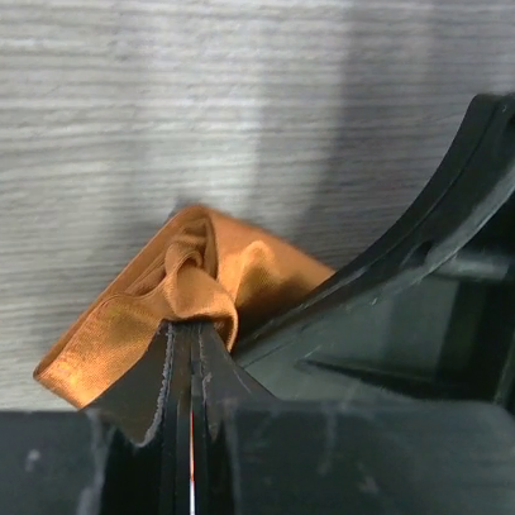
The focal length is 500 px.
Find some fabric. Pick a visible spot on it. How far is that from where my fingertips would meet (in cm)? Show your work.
Where the fingertips would meet: at (188, 332), depth: about 14.9 cm
Fabric: at (211, 267), depth: about 14.3 cm
Forward = object depth - fingertip depth = 14.3 - 14.9 = -0.6 cm
Right of the fingertips: about 0.7 cm
Down from the fingertips: about -1.9 cm
Straight-line distance = sqrt(forward^2 + right^2 + down^2) = sqrt((-0.6)^2 + 0.7^2 + (-1.9)^2) = 2.1 cm
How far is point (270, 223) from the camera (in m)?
0.165
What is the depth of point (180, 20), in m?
0.143
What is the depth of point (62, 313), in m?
0.155
